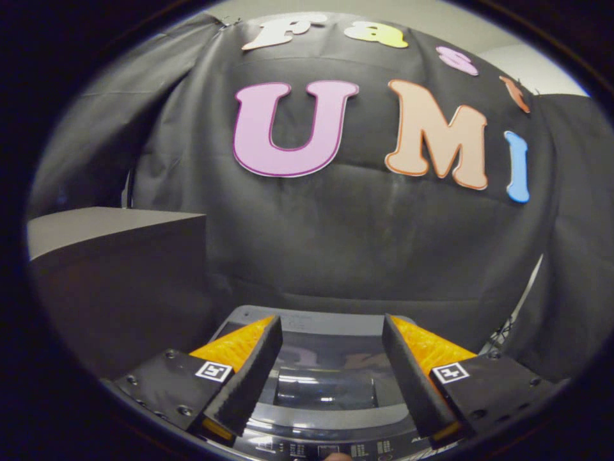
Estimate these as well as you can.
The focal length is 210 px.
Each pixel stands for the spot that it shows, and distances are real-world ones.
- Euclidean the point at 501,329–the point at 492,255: 45.7 cm
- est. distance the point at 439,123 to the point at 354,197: 29.3 cm
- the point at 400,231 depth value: 42.9 cm
